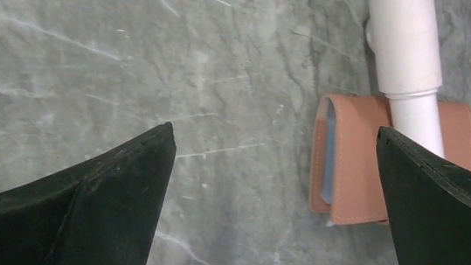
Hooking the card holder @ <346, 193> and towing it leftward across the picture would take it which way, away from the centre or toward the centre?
toward the centre
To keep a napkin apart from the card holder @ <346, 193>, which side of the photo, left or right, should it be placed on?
left
